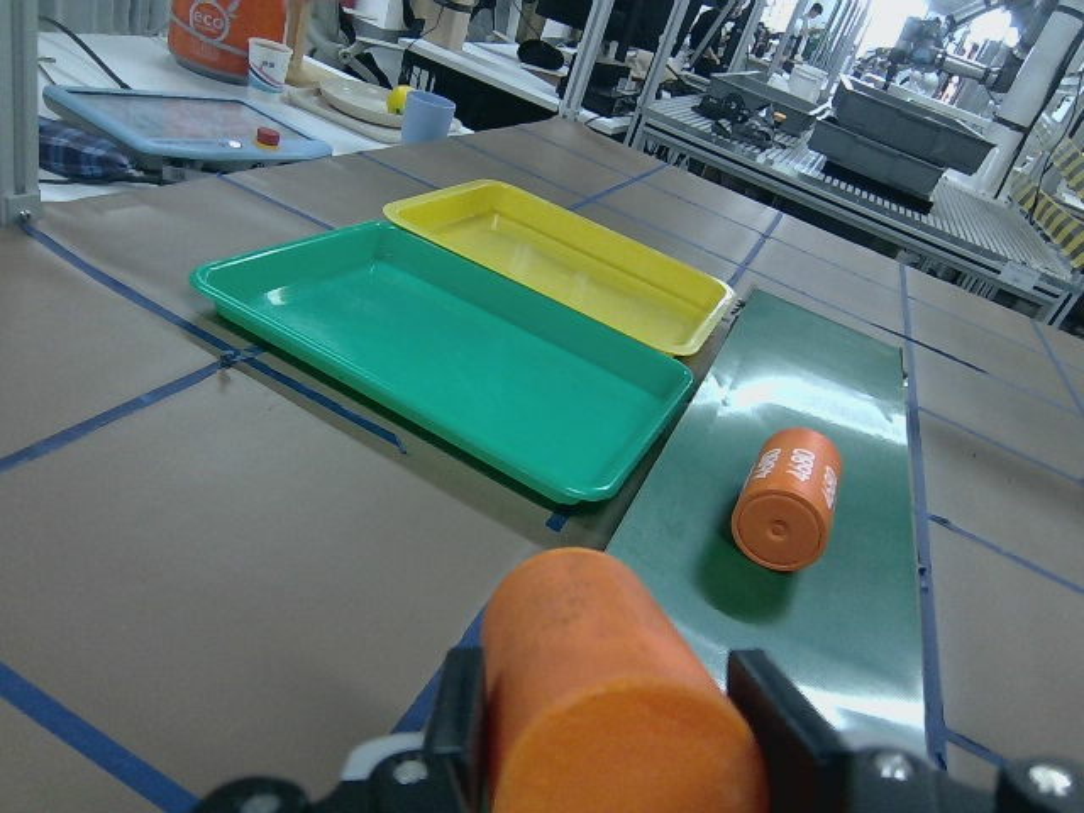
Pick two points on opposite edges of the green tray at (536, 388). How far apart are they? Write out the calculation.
Actual span ≈ 32.6 cm
Edge pixels: (258, 252), (646, 446)
Apparent span = √((646 − 258)² + (446 − 252)²) = 434 px
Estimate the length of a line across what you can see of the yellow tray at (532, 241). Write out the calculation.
Actual span ≈ 33.4 cm
Edge pixels: (431, 193), (714, 327)
Apparent span = √((714 − 431)² + (327 − 193)²) = 313 px
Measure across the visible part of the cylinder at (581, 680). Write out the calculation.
Actual span ≈ 4.3 cm
Edge pixels: (486, 680), (713, 680)
Apparent span = 713 − 486 = 227 px
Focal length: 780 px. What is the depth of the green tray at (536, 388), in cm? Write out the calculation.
Distance = focal length × actual span ÷ apparent span = 780 × 32.6 ÷ 434 = 58.6 cm
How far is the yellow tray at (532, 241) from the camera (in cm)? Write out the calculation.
Distance = focal length × actual span ÷ apparent span = 780 × 33.4 ÷ 313 = 83.2 cm
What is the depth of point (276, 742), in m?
0.302
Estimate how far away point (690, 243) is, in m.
1.119
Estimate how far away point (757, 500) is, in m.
0.372
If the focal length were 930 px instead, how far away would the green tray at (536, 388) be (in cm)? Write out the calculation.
Distance = focal length × actual span ÷ apparent span = 930 × 32.6 ÷ 434 = 69.9 cm
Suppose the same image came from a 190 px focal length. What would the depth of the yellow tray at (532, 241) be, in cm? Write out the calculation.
Distance = focal length × actual span ÷ apparent span = 190 × 33.4 ÷ 313 = 20.3 cm
